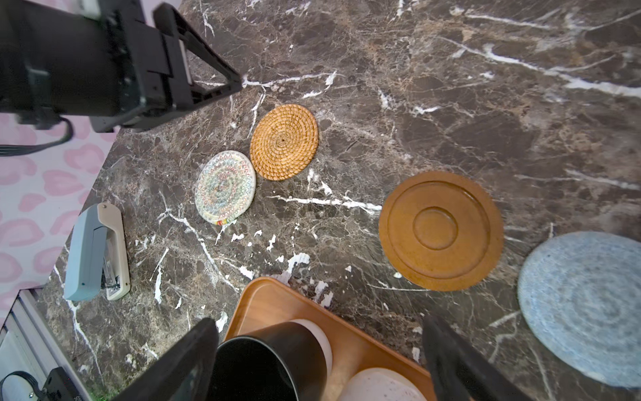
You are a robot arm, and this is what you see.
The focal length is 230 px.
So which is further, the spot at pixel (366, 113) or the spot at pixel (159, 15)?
spot at pixel (366, 113)

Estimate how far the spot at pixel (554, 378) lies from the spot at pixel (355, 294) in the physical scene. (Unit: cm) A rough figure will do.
17

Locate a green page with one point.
Can't see any green page

